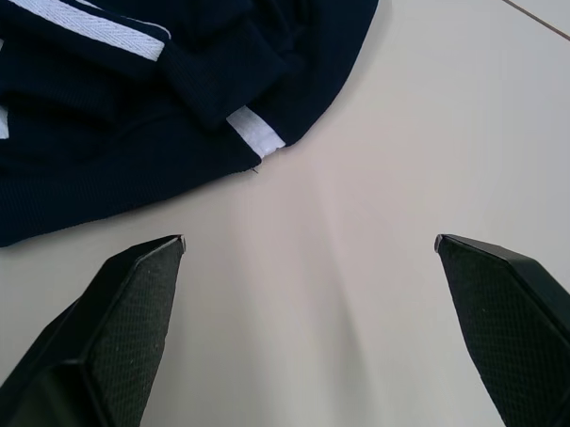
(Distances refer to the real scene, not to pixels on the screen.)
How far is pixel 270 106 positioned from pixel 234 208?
0.053 meters

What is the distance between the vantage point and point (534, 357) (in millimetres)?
63

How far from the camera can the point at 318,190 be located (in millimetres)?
176

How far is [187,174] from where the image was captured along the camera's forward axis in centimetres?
16.0

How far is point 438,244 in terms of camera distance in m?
0.102

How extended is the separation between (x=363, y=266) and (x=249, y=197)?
6.0 centimetres

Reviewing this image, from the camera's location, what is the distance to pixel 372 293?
0.526ft

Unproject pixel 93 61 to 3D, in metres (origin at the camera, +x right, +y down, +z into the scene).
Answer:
(-0.072, -0.057, 0.138)

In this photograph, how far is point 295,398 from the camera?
14.5 centimetres

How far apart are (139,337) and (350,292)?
0.106m

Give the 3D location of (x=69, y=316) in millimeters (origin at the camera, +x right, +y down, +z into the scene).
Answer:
(-36, 17, 61)

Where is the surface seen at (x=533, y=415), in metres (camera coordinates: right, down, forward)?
(0.043, 0.035, 0.063)

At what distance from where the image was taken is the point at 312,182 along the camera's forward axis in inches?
6.99

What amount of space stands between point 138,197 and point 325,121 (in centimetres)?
9.8

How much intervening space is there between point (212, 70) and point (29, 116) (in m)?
0.076

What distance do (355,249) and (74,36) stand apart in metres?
0.138

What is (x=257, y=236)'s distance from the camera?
0.544 ft

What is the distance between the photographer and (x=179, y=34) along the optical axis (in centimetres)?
15.8
